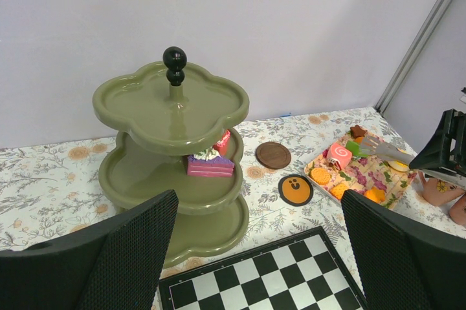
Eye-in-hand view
Query: In a top-to-bottom list of what's in the photo, would the pink cake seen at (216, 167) be placed after the black knob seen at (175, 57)?
Result: Yes
Query: During a right-to-left gripper sweep in the camera's view, is the black knob reached after or before the gripper's present spot?
Result: After
